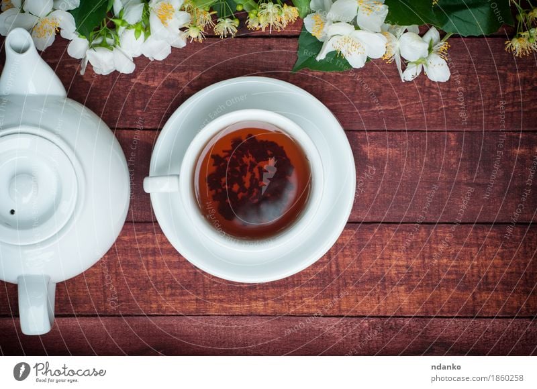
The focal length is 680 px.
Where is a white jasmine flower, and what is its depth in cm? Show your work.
Location: (353, 43)
Endpoints: (325, 41), (385, 48)
Size in pixels = √((385 − 325)² + (48 − 41)²) = 60 px
Real size ≈ 4.3 cm
Depth = focal length × real size ÷ size in pixels = 680 × 4.3 ÷ 60 = 48.7 cm
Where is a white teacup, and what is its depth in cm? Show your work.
Location: (192, 160)
Endpoints: (145, 190), (322, 170)
Size in pixels = √((322 − 145)² + (190 − 170)²) = 178 px
Real size ≈ 12.2 cm
Depth = focal length × real size ÷ size in pixels = 680 × 12.2 ÷ 178 = 46.6 cm
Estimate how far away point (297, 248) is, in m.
0.496
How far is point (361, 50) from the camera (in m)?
0.488
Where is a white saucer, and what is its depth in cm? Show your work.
Location: (329, 157)
Endpoints: (250, 77), (262, 280)
Size in pixels = √((262 − 250)² + (280 − 77)²) = 203 px
Real size ≈ 15.0 cm
Depth = focal length × real size ÷ size in pixels = 680 × 15.0 ÷ 203 = 50.2 cm
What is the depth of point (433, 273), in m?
0.543
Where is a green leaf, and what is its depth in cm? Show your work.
Location: (311, 53)
Endpoints: (298, 46), (346, 70)
Size in pixels = √((346 − 298)² + (70 − 46)²) = 54 px
Real size ≈ 4.1 cm
Depth = focal length × real size ÷ size in pixels = 680 × 4.1 ÷ 54 = 51.6 cm
